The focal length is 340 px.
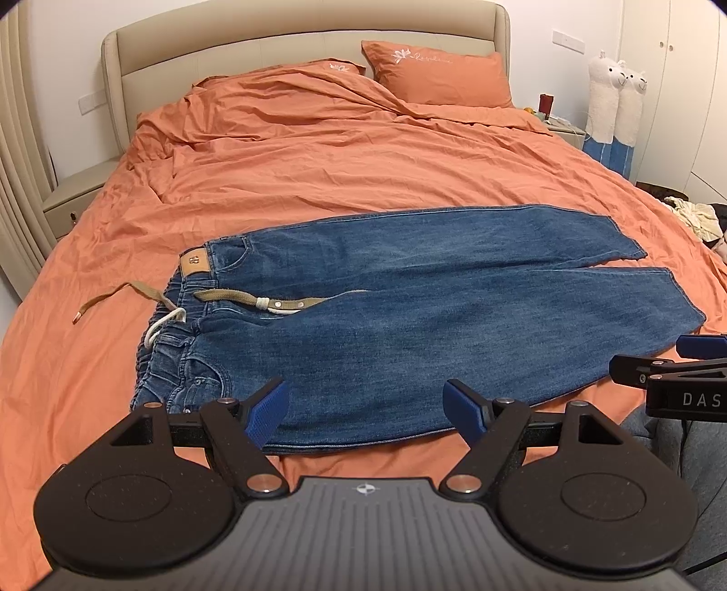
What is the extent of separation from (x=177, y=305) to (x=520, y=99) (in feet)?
6.47

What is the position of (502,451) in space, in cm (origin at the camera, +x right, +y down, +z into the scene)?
(3.3, 3.5, 7.1)

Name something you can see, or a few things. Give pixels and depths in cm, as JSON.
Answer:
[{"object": "tan belt", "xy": [251, 300], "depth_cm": 44.4}, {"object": "orange duvet", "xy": [341, 150], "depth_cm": 83.7}]

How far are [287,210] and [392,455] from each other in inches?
19.09

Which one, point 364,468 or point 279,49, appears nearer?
point 364,468

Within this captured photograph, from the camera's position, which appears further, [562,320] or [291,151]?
[291,151]

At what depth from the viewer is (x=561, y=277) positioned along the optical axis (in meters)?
0.48

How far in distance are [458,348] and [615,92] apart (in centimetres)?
194.5

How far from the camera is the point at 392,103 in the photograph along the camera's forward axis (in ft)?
3.42

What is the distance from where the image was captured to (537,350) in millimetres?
403

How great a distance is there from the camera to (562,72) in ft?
4.72

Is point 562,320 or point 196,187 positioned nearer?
point 562,320

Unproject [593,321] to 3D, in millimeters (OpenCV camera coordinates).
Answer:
(348, 25, 431)

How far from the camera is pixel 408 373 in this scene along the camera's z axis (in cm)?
37.4

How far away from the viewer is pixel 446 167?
75.9cm

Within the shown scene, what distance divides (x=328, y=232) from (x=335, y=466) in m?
0.40

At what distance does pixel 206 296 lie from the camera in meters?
0.43

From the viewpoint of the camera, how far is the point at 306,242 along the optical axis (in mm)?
555
